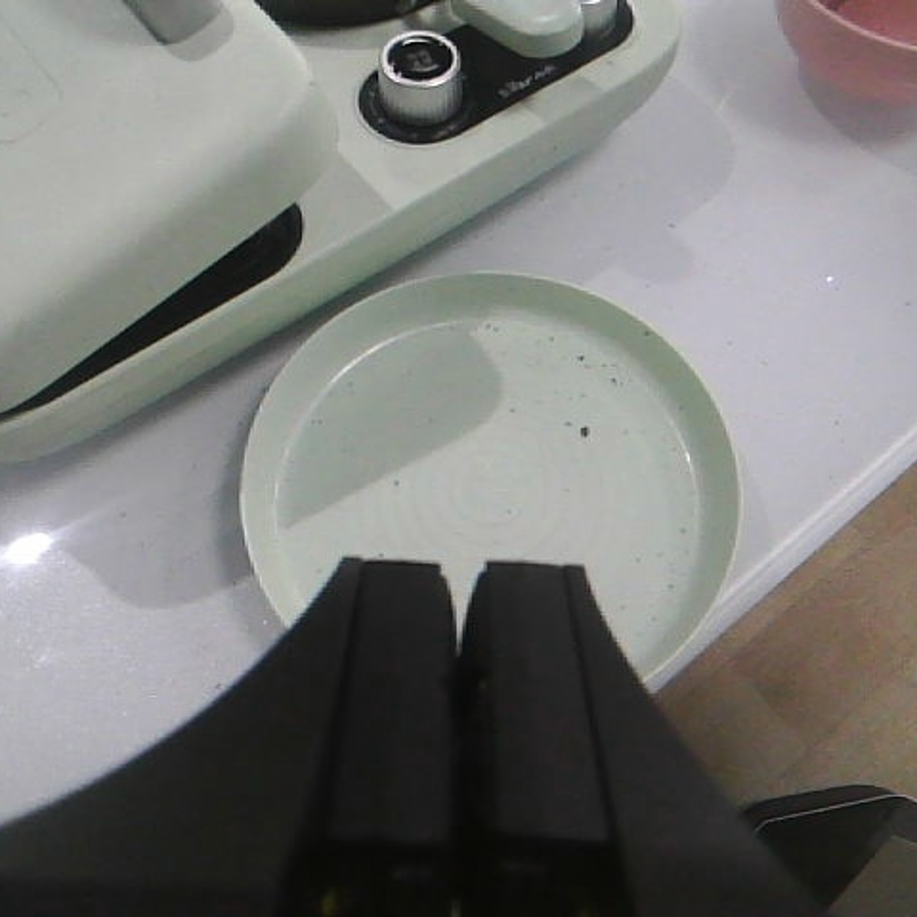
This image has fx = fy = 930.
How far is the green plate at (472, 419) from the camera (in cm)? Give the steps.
Real size ~ 18.4 cm
Opposite edges: (255, 425), (739, 500)
Size in the image = sqrt((739 - 255)**2 + (500 - 425)**2) = 490 px
Distance = focal length * real size / size in the image = 930 * 18.4 / 490 = 34.9 cm
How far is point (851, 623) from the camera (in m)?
1.13
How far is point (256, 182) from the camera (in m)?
0.30
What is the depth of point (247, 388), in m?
0.39
